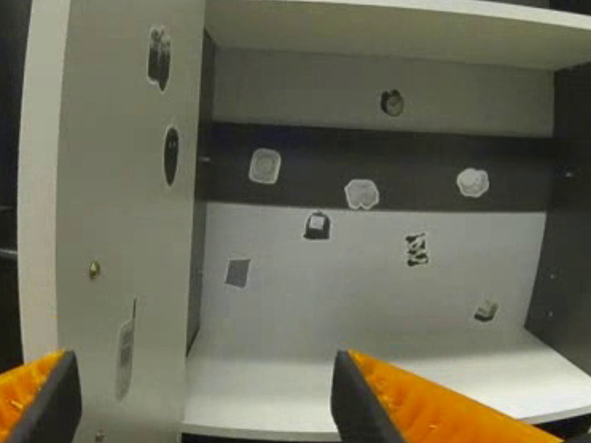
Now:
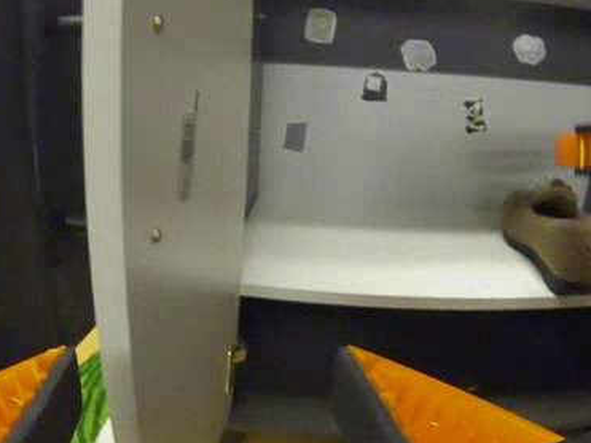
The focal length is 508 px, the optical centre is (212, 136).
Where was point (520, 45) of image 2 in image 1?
[463, 179]
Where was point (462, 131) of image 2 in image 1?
[403, 264]
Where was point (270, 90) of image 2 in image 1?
[213, 229]
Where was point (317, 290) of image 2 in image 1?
[255, 428]
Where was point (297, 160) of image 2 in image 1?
[238, 295]
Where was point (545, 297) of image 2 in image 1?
hidden
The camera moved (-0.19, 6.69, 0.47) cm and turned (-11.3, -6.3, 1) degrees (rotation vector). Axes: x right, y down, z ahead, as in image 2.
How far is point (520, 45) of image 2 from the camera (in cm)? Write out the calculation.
Same point in image 1: (463, 179)
Lens distortion: too large to triangulate
Estimated depth ≈ 52.3 cm
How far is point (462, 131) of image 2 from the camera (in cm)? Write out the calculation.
Same point in image 1: (403, 264)
Lens distortion: too large to triangulate
Estimated depth ≈ 57.1 cm
